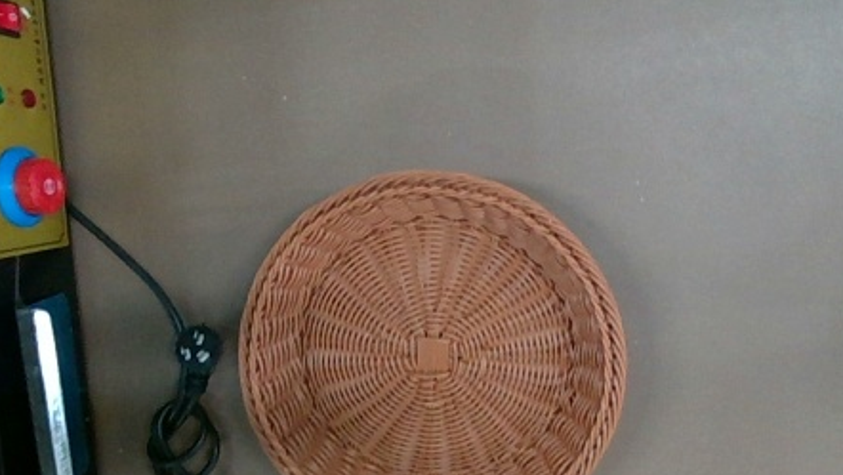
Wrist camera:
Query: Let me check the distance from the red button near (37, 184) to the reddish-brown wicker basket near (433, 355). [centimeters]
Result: Somewhere around 31.8 centimeters.
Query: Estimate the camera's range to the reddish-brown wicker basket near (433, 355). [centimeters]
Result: The depth is 59.4 centimeters.
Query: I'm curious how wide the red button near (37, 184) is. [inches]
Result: It's about 1.4 inches across.
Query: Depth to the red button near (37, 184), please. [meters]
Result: The depth is 0.532 meters.
